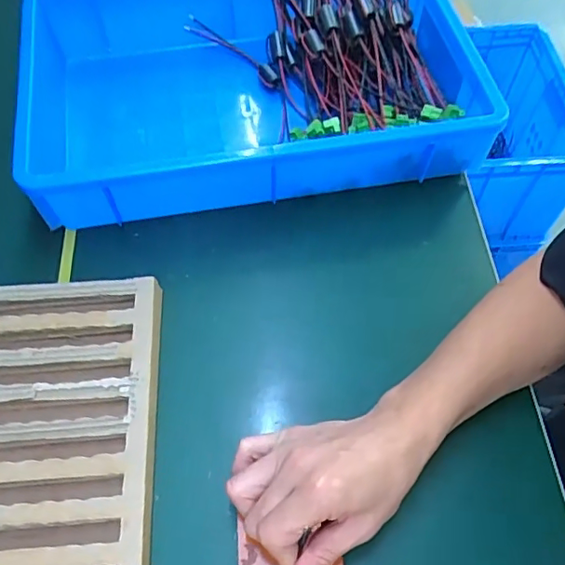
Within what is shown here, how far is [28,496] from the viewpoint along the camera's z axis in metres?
0.381

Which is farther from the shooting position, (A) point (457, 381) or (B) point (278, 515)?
(A) point (457, 381)

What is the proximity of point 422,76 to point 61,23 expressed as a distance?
376mm

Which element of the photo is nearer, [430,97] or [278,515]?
[278,515]

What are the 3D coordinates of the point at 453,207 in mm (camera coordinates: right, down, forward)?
(168, -70, 545)

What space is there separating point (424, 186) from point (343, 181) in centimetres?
8.5

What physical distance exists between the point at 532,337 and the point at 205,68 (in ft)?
1.527

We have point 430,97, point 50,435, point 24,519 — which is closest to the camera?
point 24,519

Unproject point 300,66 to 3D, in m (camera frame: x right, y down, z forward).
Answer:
(0.019, -0.223, 0.611)

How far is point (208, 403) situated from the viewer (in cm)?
42.8

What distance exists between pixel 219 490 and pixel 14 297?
9.29 inches

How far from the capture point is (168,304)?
0.479m

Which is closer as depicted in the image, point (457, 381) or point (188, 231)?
point (457, 381)

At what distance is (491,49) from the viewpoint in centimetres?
113.5

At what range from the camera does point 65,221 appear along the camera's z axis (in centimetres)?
50.9

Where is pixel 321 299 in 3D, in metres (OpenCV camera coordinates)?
(0.035, 0.017, 0.490)

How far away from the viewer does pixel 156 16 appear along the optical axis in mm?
631

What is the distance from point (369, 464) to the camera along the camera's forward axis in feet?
1.084

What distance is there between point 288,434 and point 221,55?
0.454m

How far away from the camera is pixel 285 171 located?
0.497 meters

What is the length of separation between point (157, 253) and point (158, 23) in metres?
0.283

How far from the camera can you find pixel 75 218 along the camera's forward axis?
0.505 metres

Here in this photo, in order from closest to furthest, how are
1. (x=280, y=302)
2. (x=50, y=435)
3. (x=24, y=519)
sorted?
(x=24, y=519), (x=50, y=435), (x=280, y=302)
